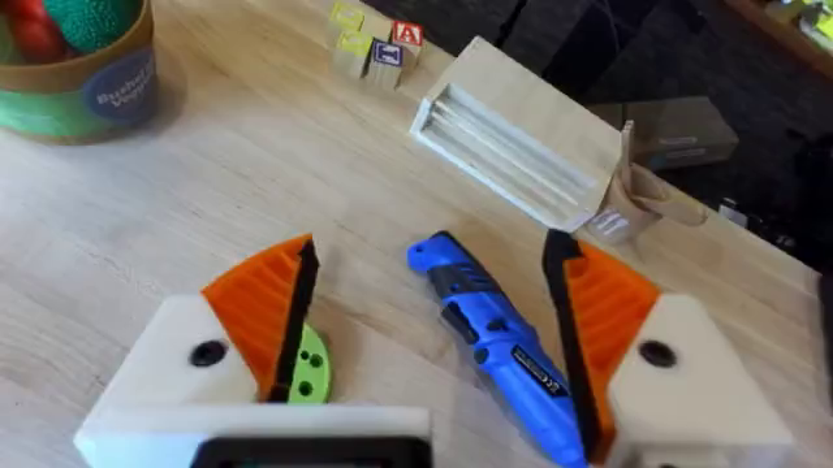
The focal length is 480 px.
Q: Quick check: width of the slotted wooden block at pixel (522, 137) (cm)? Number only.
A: 12.1
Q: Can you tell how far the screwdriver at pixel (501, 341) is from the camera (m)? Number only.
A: 0.347
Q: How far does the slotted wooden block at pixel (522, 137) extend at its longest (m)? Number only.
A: 0.184
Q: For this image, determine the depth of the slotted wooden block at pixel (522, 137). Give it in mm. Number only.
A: 443
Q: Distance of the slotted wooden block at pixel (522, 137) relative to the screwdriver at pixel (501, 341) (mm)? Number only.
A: 196
